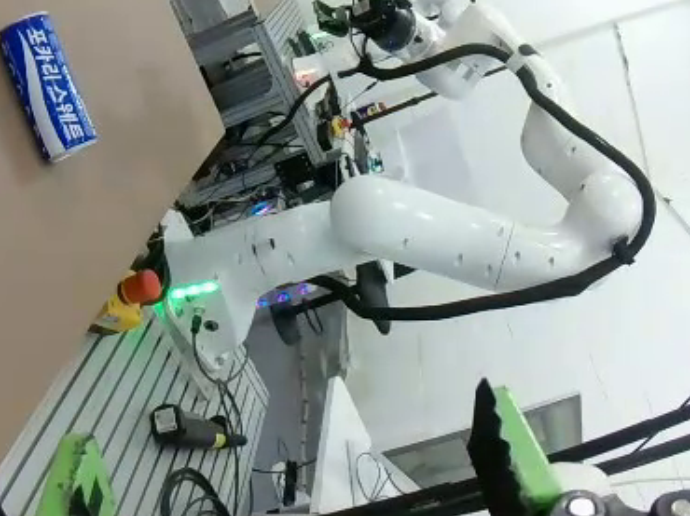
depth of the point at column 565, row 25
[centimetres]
~426.7 centimetres.
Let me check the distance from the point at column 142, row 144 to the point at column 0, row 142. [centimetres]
~27.6 centimetres.
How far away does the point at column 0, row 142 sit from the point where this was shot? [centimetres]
~51.3 centimetres.
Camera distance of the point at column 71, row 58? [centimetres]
~67.0 centimetres.
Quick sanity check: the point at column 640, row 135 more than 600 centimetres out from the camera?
No.
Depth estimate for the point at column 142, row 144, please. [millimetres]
~782 millimetres.
